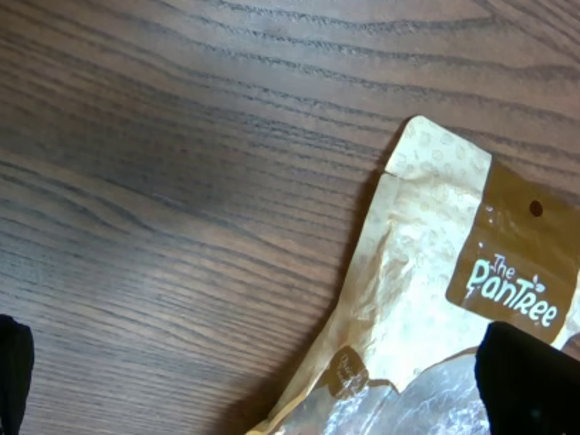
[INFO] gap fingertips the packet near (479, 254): 141 millimetres
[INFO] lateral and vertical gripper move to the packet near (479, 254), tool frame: right 99 millimetres; down 42 millimetres
